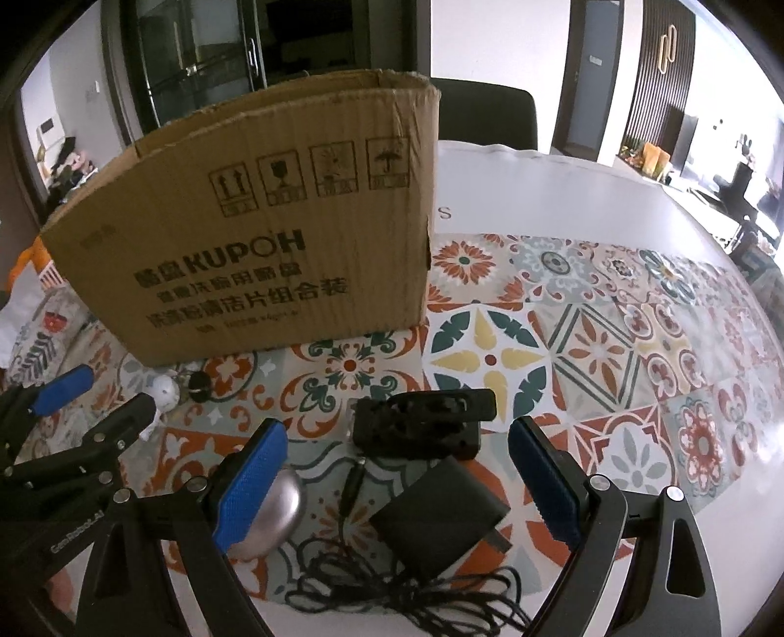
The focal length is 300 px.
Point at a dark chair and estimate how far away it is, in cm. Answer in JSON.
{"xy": [482, 115], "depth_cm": 52.7}
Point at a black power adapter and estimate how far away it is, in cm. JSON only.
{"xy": [437, 517], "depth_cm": 11.4}
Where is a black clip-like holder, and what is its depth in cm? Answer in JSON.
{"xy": [422, 423], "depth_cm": 13.7}
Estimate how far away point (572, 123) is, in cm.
236.6
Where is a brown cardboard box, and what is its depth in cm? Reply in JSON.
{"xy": [255, 244], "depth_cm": 12.5}
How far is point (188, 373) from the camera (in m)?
0.189
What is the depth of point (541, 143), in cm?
111.8
